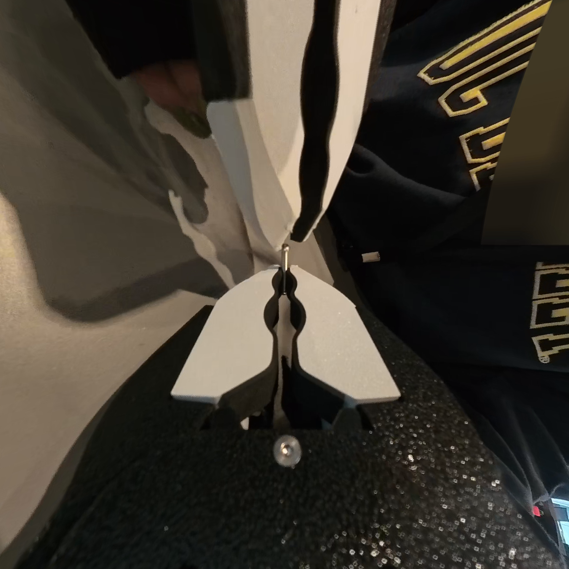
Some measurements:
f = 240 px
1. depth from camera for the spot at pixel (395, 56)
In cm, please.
18.7 cm.
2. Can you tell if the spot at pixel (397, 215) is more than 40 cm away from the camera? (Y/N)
N.
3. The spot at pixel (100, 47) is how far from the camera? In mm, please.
69 mm.
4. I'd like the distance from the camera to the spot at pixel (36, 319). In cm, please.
7.3 cm.
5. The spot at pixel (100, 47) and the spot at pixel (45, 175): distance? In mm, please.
44 mm.
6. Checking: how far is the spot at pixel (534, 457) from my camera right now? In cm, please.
18.6 cm.
